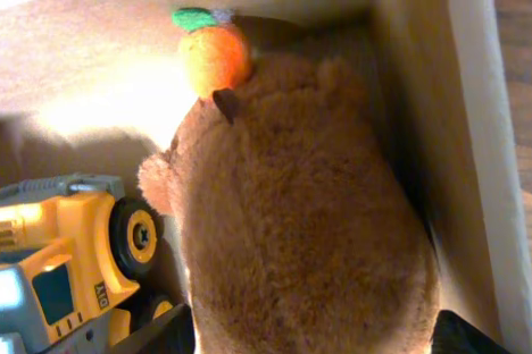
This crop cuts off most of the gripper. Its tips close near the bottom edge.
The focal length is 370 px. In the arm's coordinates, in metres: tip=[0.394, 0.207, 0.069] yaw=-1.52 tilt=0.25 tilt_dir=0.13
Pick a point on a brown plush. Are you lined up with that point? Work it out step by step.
Brown plush: pixel (305, 250)
Spot straight below the gripper: (310, 337)
Gap right in the picture ~ -0.002 m
Gap up in the picture ~ 0.021 m
Picture right, in the arm's axes = (cos(yaw), sin(yaw)) = (cos(-1.52), sin(-1.52)) = (0.051, -0.999)
Picture up, in the arm's axes = (-sin(yaw), cos(yaw)) = (0.999, 0.051)
Move = gap right * picture right + gap up * picture up = -0.002 * (0.051, -0.999) + 0.021 * (0.999, 0.051) = (0.021, 0.003) m
Target = tip + move = (0.394, 0.207) + (0.021, 0.003) = (0.415, 0.210) m
Distance to move = sqrt(0.021**2 + 0.003**2) = 0.021 m
Lined up (within 0.02 m)? 0.021 >= 0.02, so no
